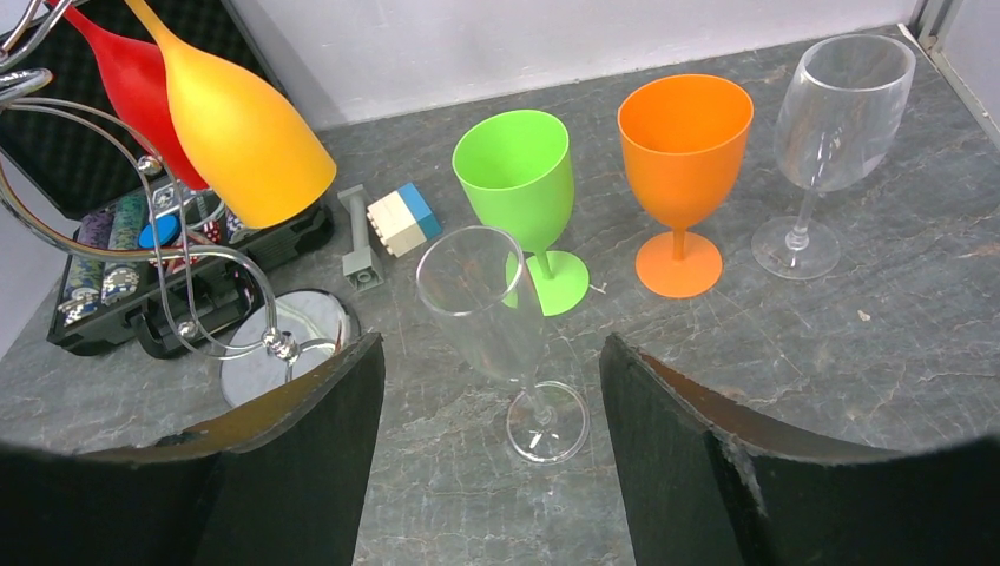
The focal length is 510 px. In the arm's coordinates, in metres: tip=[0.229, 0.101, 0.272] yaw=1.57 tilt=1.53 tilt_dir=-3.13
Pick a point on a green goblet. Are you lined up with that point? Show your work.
Green goblet: pixel (512, 164)
Spot straight below the gripper: (596, 526)
Error right in the image ~ -0.023 m
Error up in the image ~ 0.239 m
Image right, in the arm's axes = (cos(yaw), sin(yaw)) = (cos(1.57), sin(1.57)) = (0.001, 1.000)
Image up, in the arm's axes = (-sin(yaw), cos(yaw)) = (-1.000, 0.001)
Move = error right * image right + error up * image up = -0.023 * (0.001, 1.000) + 0.239 * (-1.000, 0.001) = (-0.239, -0.023) m
Goal = tip + move = (0.229, 0.101) + (-0.239, -0.023) = (-0.010, 0.078) m
Distance to move = sqrt((-0.239)**2 + (-0.023)**2) = 0.240 m
Lined up (within 0.02 m)? 0.240 >= 0.02, so no
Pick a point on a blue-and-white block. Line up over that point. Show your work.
Blue-and-white block: pixel (401, 217)
Spot straight below the gripper: (596, 526)
Error right in the image ~ -0.168 m
Error up in the image ~ 0.308 m
Image right, in the arm's axes = (cos(yaw), sin(yaw)) = (cos(1.57), sin(1.57)) = (0.001, 1.000)
Image up, in the arm's axes = (-sin(yaw), cos(yaw)) = (-1.000, 0.001)
Move = error right * image right + error up * image up = -0.168 * (0.001, 1.000) + 0.308 * (-1.000, 0.001) = (-0.308, -0.168) m
Goal = tip + move = (0.229, 0.101) + (-0.308, -0.168) = (-0.079, -0.067) m
Distance to move = sqrt((-0.308)**2 + (-0.168)**2) = 0.351 m
Lined up before the move (within 0.02 m)? 0.351 >= 0.02, so no
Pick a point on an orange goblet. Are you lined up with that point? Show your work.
Orange goblet: pixel (685, 117)
Spot straight below the gripper: (596, 526)
Error right in the image ~ 0.108 m
Error up in the image ~ 0.240 m
Image right, in the arm's axes = (cos(yaw), sin(yaw)) = (cos(1.57), sin(1.57)) = (0.001, 1.000)
Image up, in the arm's axes = (-sin(yaw), cos(yaw)) = (-1.000, 0.001)
Move = error right * image right + error up * image up = 0.108 * (0.001, 1.000) + 0.240 * (-1.000, 0.001) = (-0.240, 0.108) m
Goal = tip + move = (0.229, 0.101) + (-0.240, 0.108) = (-0.011, 0.209) m
Distance to move = sqrt((-0.240)**2 + 0.108**2) = 0.263 m
Lined up (within 0.02 m)? 0.263 >= 0.02, so no
